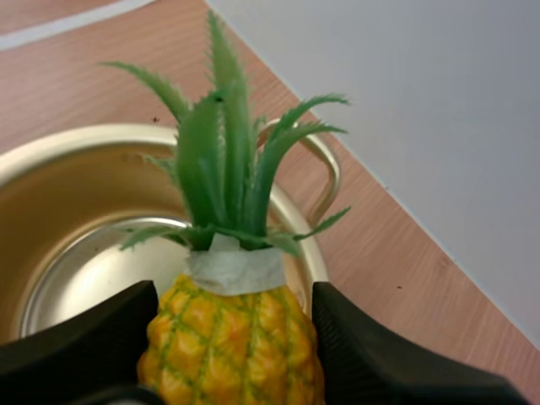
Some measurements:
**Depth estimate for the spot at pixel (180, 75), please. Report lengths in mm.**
approximately 266 mm

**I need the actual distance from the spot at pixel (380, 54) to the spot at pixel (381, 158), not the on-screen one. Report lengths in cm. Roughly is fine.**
approximately 8 cm

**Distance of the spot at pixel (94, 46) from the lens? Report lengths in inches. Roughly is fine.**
approximately 10 in

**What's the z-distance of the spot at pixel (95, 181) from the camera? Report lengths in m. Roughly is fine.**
approximately 0.16 m

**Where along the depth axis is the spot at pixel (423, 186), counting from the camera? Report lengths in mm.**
approximately 257 mm

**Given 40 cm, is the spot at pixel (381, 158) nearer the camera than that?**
yes

